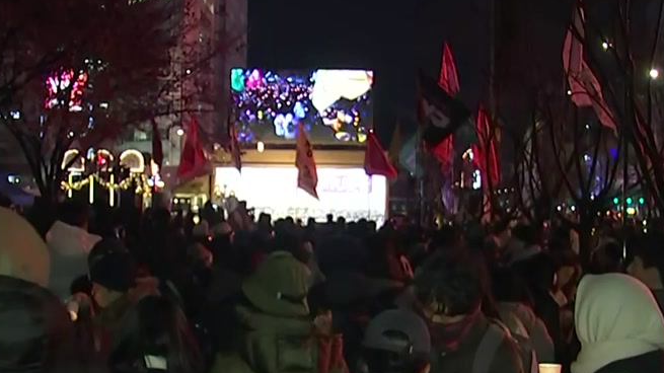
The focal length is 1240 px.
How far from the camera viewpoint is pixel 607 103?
20.3m

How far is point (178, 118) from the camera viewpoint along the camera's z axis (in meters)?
39.7

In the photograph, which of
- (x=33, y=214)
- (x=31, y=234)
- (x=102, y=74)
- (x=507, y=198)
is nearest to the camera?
(x=31, y=234)

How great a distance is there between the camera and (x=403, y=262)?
11.2 meters

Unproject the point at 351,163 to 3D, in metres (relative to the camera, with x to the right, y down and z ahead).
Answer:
(1.11, -1.33, 72.40)

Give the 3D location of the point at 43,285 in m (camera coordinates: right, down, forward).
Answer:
(-0.88, 0.30, 3.74)

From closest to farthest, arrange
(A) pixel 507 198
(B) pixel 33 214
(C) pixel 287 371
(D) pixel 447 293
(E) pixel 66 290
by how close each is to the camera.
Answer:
(C) pixel 287 371
(D) pixel 447 293
(E) pixel 66 290
(B) pixel 33 214
(A) pixel 507 198

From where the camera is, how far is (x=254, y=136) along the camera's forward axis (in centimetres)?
7454

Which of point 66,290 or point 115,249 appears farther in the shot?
point 66,290

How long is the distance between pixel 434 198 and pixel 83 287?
44480 millimetres

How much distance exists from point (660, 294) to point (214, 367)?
3010 millimetres

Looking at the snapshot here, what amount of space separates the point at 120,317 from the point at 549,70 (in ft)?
74.7

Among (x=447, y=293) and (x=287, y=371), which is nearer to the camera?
(x=287, y=371)

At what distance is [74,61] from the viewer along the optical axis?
24.9m

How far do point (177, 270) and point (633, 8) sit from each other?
10.7m

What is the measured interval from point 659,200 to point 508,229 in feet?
23.5

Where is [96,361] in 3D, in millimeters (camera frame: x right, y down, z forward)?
(-643, 478, 3377)

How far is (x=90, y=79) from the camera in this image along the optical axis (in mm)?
28576

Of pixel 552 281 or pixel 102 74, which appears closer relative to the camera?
pixel 552 281

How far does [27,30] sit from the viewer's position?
2186 centimetres

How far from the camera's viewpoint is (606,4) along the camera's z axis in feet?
73.4

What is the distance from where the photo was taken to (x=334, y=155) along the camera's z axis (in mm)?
74045

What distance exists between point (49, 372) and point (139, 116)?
29.3 metres
